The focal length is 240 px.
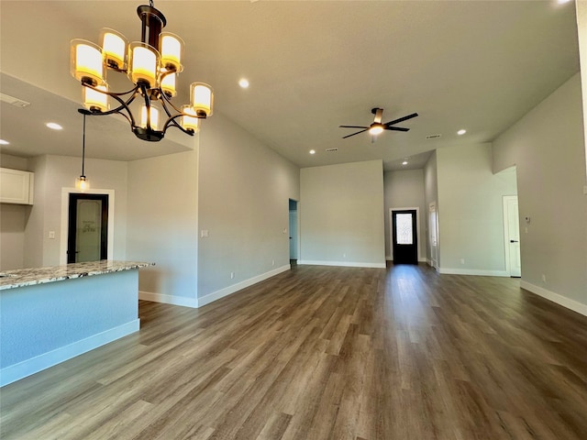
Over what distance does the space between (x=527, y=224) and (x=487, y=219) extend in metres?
1.48

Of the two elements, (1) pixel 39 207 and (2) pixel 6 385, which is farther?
(1) pixel 39 207

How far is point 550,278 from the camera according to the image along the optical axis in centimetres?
421

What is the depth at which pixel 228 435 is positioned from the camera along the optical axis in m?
1.50

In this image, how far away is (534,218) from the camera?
4598mm

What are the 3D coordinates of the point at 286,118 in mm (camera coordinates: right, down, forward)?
(-137, -2024, 4730)

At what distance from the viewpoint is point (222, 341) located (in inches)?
109

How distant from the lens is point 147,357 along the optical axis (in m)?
2.41

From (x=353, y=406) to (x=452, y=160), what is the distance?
22.7 feet

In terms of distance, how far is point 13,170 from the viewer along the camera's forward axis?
4.06 m

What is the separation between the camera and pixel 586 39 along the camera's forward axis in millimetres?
951

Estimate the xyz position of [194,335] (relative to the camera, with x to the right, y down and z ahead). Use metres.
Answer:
(-1.22, 1.42, 2.92)

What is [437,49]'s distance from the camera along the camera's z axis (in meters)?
2.88

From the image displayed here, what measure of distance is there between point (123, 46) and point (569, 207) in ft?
19.8

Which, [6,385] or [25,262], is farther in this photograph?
[25,262]

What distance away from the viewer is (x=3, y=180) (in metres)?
3.94

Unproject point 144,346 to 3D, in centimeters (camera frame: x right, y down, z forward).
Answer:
(-165, 141, 263)

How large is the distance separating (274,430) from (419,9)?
378cm

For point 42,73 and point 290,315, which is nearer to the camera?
point 42,73

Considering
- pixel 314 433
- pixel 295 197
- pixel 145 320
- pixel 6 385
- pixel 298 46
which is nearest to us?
pixel 314 433

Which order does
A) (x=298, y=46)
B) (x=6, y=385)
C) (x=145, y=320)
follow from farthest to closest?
(x=145, y=320)
(x=298, y=46)
(x=6, y=385)

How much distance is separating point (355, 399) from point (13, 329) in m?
2.95

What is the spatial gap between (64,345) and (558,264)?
701 centimetres
